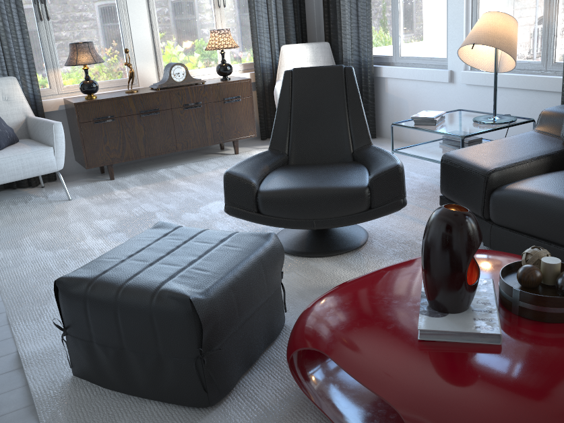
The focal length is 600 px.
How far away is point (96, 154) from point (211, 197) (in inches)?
42.7

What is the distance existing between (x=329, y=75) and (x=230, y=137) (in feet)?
6.08

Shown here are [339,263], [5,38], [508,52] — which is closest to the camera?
[339,263]

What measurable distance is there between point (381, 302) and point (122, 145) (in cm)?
318

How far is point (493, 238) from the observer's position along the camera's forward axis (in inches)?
102

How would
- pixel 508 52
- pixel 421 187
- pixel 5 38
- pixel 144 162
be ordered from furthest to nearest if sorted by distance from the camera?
pixel 144 162
pixel 5 38
pixel 421 187
pixel 508 52

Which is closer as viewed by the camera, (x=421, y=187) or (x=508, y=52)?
(x=508, y=52)

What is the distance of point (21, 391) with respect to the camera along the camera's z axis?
1.98 meters

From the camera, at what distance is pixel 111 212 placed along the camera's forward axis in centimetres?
372

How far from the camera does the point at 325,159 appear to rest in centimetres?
313

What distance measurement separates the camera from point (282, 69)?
5.23 m

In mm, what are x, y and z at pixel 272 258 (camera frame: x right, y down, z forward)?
(-32, 161, 2061)

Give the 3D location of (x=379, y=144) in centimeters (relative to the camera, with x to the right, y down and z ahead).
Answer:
(80, -55, 491)

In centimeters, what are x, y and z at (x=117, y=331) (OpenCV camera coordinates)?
(-50, 36, 182)

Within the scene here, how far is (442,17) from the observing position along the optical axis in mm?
4322

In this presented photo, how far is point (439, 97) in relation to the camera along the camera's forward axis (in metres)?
4.45

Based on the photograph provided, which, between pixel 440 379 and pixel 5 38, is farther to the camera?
pixel 5 38

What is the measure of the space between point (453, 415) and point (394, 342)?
0.28 meters

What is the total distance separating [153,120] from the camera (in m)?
4.50

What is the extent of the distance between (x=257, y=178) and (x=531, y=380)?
5.51 feet

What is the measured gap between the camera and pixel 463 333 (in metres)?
1.47

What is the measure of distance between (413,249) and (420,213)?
494mm

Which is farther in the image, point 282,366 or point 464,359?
point 282,366
